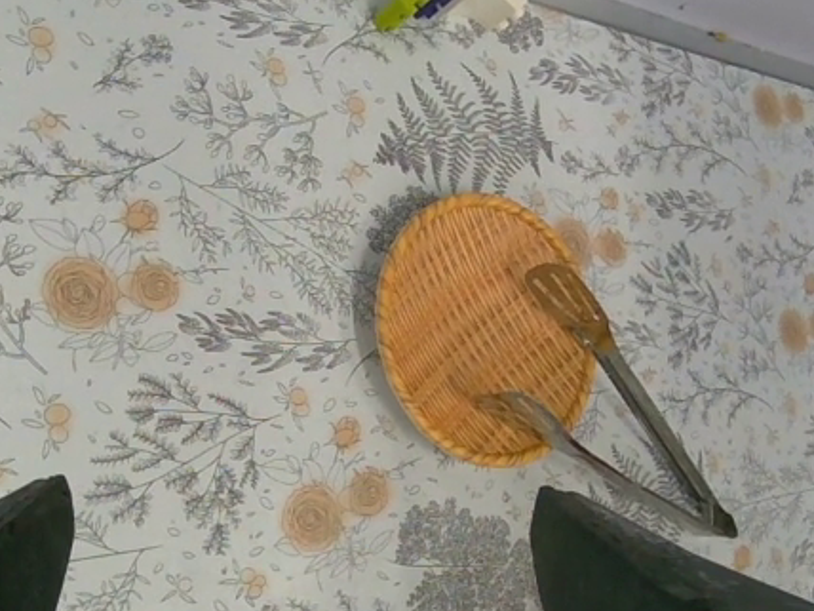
**Question:** What's the approach distance from the fingertips to the orange woven plate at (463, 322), in mm?
**Answer:** around 303 mm

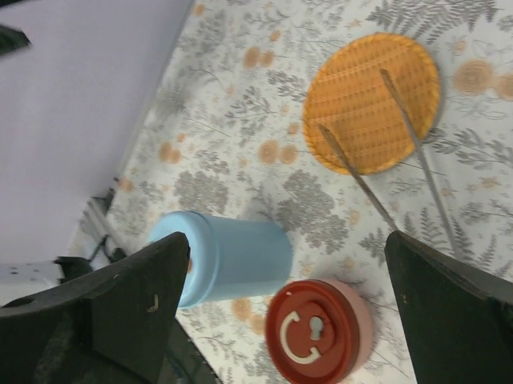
**Question:** What's the approach distance from the fingertips to the plate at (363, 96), in mm?
**Answer:** around 298 mm

